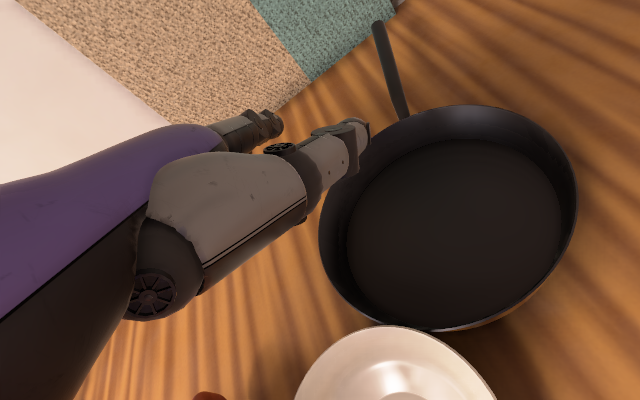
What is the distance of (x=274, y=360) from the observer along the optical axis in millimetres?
430

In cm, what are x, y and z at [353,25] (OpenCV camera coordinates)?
(6.2, -32.2, 66.1)

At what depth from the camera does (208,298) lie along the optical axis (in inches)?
21.67

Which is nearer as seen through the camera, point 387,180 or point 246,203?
point 246,203

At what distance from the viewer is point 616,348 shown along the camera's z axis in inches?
10.70

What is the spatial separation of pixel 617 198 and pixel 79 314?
1.323ft

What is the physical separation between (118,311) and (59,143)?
71.8 cm

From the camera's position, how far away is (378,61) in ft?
2.050

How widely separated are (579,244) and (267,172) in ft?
1.005

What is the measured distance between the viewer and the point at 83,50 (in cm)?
56.1

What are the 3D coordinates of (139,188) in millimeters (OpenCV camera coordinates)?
(-62, -4, 123)

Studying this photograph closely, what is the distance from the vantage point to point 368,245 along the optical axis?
1.427 ft

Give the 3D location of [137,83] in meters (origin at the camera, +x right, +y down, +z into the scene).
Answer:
(-0.315, -0.201, 0.616)

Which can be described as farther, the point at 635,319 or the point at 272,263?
the point at 272,263

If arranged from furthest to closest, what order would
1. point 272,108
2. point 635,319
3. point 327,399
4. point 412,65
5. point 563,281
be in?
point 272,108, point 412,65, point 327,399, point 563,281, point 635,319

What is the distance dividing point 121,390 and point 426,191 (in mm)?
543

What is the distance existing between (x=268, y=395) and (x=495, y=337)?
0.838 ft

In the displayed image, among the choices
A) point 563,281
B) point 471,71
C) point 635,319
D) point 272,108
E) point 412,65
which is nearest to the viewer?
point 635,319

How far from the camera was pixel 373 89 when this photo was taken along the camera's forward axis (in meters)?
0.592

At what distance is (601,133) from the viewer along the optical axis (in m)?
0.358

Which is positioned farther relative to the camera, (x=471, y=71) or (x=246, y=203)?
(x=471, y=71)

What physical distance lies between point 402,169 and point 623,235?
0.761 ft

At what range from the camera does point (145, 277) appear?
4.42 inches
